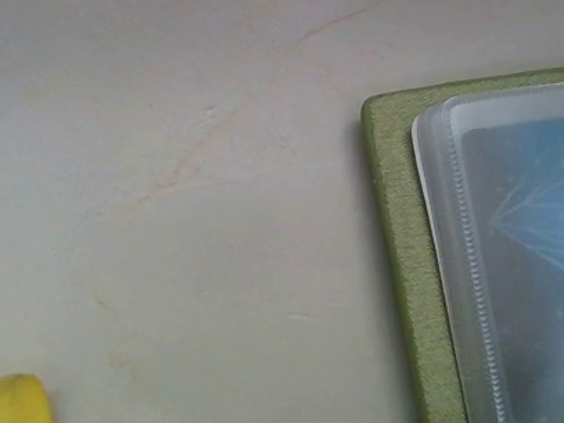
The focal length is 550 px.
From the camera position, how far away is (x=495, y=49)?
0.387ft

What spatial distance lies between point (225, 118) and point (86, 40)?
1.19 inches

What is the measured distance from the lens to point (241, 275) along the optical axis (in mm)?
106

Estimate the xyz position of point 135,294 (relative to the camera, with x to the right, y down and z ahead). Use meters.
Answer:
(-0.027, 0.015, 0.103)

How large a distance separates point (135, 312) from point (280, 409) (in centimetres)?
3.3

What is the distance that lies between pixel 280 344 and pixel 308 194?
30 millimetres

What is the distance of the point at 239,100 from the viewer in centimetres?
10.9

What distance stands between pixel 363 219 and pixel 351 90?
0.027 meters

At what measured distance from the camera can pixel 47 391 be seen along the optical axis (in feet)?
0.328

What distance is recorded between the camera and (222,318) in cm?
10.5

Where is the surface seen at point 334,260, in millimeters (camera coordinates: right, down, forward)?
(11, 10, 109)

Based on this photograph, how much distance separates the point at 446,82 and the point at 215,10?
5.1cm

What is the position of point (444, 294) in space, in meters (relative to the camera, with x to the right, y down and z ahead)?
(0.031, 0.016, 0.104)

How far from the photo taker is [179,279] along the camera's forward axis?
0.343 ft

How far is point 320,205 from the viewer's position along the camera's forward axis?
0.359ft

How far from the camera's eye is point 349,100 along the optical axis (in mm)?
112

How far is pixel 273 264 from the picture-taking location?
10.7 centimetres

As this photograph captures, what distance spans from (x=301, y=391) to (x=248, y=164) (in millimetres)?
45
